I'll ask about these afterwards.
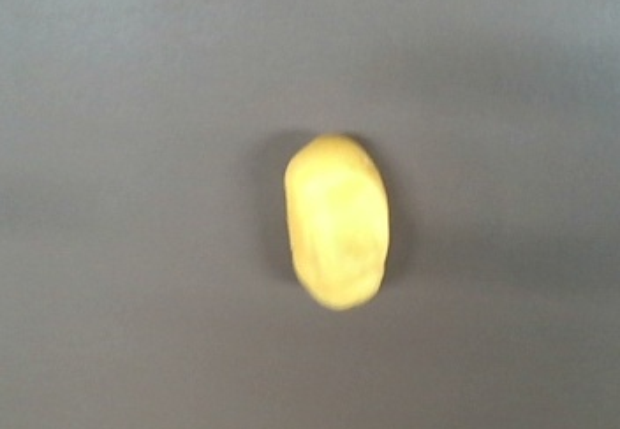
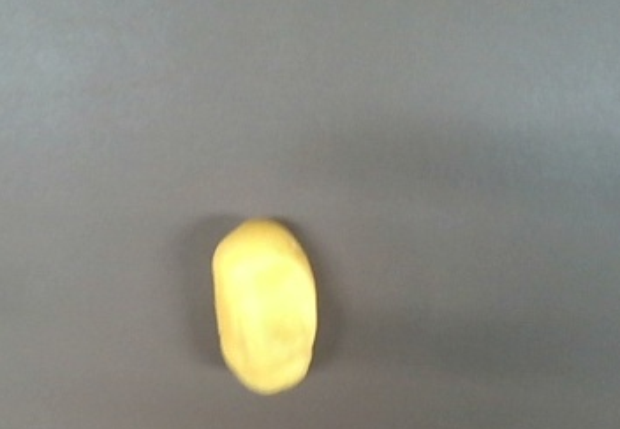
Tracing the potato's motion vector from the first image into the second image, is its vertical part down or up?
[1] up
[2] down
2
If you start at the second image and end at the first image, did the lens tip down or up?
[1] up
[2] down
2
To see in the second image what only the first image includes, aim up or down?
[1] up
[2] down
2
